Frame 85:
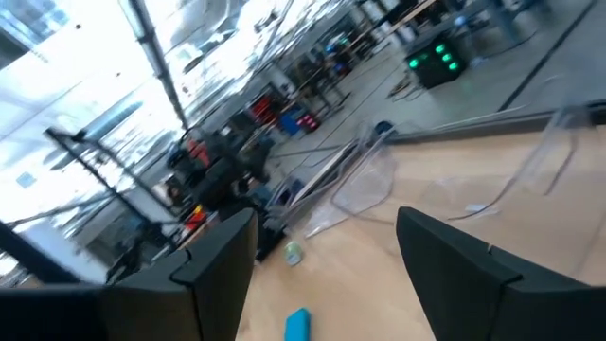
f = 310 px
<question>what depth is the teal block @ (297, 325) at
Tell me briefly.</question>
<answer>It's 1.4 feet away.</answer>
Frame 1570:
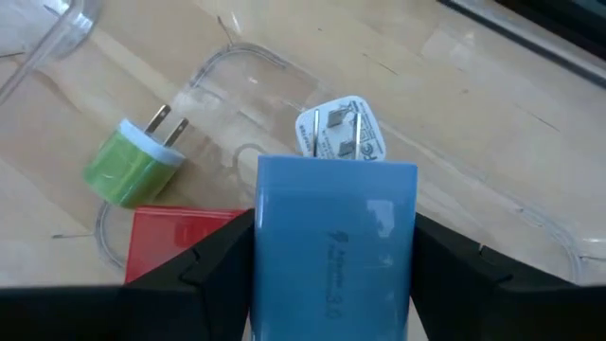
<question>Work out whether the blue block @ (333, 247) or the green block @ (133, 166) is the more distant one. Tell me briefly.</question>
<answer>The farther one is the green block.</answer>
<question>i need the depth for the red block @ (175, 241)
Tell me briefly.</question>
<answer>About 0.4 feet.</answer>
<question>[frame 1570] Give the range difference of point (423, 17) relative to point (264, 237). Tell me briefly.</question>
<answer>Roughly 0.3 feet farther from the camera.</answer>
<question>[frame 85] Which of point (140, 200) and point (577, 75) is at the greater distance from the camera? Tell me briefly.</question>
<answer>It would be point (140, 200).</answer>
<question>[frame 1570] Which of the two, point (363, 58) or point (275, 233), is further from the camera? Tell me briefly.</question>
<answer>Point (363, 58) is farther.</answer>
